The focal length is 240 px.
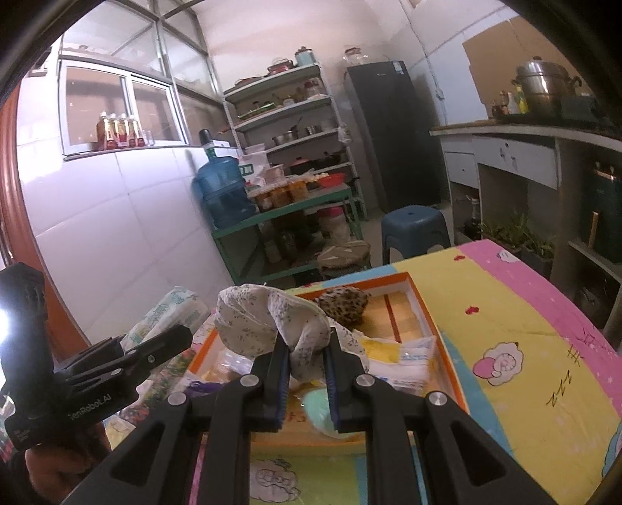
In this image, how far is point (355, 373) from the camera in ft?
0.270

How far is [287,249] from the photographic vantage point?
6.577 feet

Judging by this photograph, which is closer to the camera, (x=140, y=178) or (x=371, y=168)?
(x=140, y=178)

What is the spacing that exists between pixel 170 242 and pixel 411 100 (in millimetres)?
2187

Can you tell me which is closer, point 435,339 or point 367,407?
point 367,407

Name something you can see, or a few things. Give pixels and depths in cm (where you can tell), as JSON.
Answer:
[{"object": "colourful cartoon cover", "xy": [517, 342]}, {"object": "leopard-print cloth", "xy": [344, 303], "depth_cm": 28.0}, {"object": "white floral cloth", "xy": [264, 319], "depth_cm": 11.7}]

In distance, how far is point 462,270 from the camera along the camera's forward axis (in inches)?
12.93

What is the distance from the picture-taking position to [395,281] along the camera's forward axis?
0.329 meters

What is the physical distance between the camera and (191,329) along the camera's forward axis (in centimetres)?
16.1

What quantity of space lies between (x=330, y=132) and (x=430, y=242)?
1.646 m

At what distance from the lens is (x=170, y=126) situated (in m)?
1.199

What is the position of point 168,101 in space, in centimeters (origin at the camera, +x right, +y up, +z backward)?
(-99.1, 120.4, -115.7)

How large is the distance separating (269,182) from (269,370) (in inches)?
67.79

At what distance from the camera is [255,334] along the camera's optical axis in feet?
0.419

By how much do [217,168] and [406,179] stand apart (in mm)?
1636

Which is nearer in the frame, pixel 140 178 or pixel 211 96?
pixel 140 178

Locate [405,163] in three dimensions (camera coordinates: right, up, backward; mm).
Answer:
(884, 983, -1890)

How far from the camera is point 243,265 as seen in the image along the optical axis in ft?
5.420
